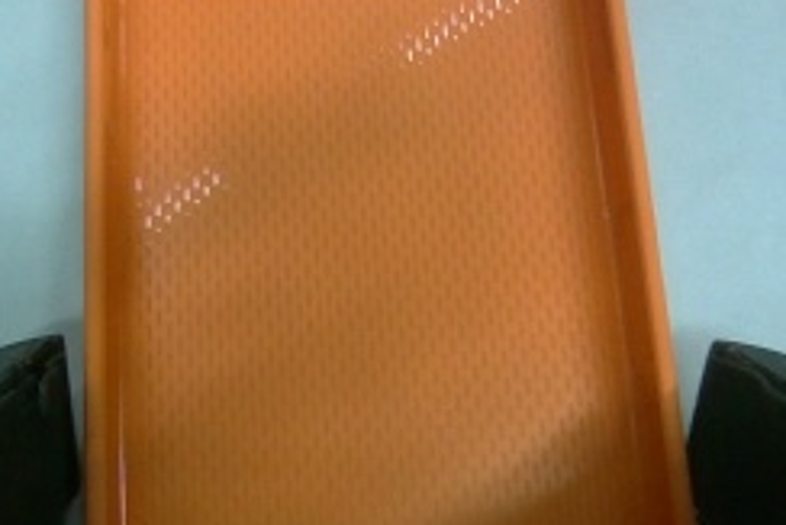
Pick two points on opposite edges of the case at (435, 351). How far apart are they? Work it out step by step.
Physical size ≈ 7.4 cm
Edges: (88, 351), (668, 351)
Size in the image = 668 - 88 = 580 px
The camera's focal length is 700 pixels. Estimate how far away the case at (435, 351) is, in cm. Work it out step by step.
Depth = focal length × physical size / size in the image = 700 × 7.4 / 580 = 8.9 cm
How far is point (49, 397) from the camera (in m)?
0.080
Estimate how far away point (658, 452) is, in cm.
8.5
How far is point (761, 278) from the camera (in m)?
0.101
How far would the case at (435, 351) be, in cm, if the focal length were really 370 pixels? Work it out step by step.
Depth = focal length × physical size / size in the image = 370 × 7.4 / 580 = 4.7 cm
